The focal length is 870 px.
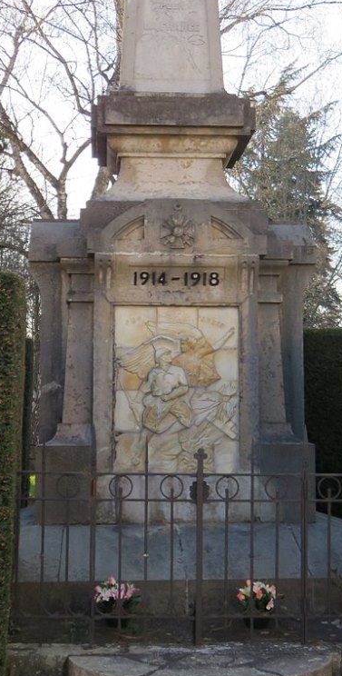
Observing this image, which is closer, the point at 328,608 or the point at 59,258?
the point at 328,608

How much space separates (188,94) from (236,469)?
3368 mm

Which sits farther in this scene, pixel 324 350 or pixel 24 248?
pixel 24 248

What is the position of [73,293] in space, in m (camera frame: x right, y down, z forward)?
(-0.84, -0.39, 7.46)

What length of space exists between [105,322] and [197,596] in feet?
8.68

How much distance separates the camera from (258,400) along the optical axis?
7.33 m

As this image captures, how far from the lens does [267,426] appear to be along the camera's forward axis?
7391mm

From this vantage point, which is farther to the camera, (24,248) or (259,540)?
(24,248)

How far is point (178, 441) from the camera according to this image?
712 centimetres

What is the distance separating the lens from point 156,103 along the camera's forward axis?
758 centimetres

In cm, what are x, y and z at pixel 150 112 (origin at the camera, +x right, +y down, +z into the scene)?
(-18, -198, 757)

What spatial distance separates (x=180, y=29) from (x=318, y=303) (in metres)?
18.7

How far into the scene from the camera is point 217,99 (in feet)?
25.1

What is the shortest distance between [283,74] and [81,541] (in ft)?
60.0

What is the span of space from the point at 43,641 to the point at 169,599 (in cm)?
89

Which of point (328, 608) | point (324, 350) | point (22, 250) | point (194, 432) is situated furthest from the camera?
point (22, 250)

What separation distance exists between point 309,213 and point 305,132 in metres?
2.77

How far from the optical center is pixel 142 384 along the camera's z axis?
7.17 m

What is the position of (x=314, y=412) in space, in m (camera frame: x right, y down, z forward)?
(1.89, 0.97, 11.44)

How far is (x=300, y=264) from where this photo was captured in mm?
7839

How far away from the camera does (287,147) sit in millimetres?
24421

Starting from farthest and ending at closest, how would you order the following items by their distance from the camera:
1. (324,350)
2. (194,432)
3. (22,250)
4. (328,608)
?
(22,250), (324,350), (194,432), (328,608)

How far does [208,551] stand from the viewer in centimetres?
627
